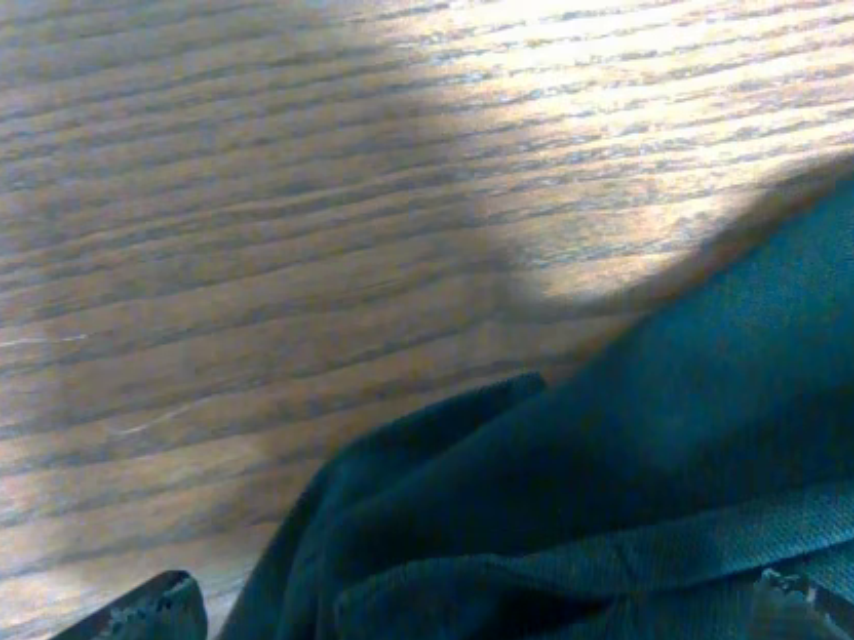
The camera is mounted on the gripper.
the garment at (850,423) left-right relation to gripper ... right
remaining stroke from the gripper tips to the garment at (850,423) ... 6.0 cm
